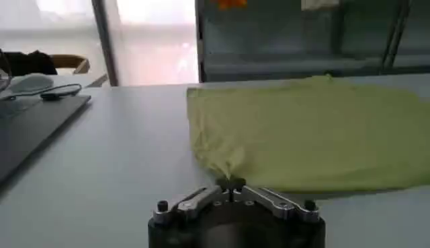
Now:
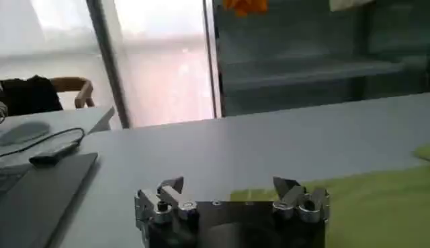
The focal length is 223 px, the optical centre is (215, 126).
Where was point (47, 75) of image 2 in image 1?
[47, 51]
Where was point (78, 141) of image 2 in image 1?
[77, 90]
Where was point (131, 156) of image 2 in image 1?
[116, 100]
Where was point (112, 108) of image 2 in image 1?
[105, 74]
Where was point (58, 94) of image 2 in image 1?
[57, 69]
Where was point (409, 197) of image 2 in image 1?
[291, 122]
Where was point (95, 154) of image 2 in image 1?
[89, 96]
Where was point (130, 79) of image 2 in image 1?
[125, 62]
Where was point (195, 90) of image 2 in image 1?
[184, 76]
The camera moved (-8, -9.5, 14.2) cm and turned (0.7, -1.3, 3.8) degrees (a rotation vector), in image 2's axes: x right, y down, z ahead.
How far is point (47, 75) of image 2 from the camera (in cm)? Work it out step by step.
In image 1: (47, 51)
Lens distortion: small
With the camera's turn undone = (47, 51) rotated by (-0.7, 1.3, -3.8) degrees = (51, 66)
Parallax in y = 66 - 75 = -9 px, too small to triangulate
Estimated depth ≈ 155.6 cm
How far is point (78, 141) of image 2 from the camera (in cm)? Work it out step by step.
In image 1: (77, 90)
Lens distortion: small
With the camera's turn undone = (77, 90) rotated by (-0.7, 1.3, -3.8) degrees = (82, 102)
Parallax in y = 102 - 141 = -39 px
Pixels from centre = 102 - 126 = -24 px
Depth = (focal length · move down - pixels from centre · move ahead) / parallax = (223 · (-9.5) - (-24) · 14.2) / (-39) = (-2118.5 - (-340.8)) / (-39) = -1777.7 / (-39) = 45.6 cm
